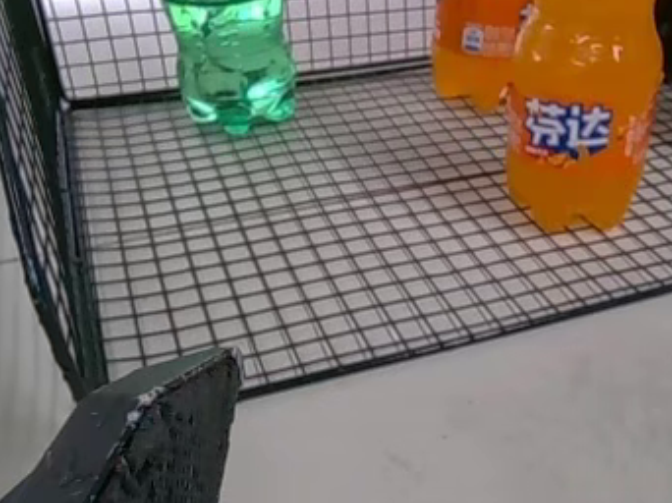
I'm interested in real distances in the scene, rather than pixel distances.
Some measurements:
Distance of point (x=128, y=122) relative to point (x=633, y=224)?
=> 275 mm or so.
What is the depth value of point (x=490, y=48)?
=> The depth is 421 mm.
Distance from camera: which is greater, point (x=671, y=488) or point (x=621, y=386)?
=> The more distant is point (x=621, y=386).
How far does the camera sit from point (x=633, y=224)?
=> About 340 mm from the camera.
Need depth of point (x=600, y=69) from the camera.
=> About 296 mm.
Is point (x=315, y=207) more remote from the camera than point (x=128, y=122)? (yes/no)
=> no
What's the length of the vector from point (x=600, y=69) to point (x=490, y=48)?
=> About 133 mm.
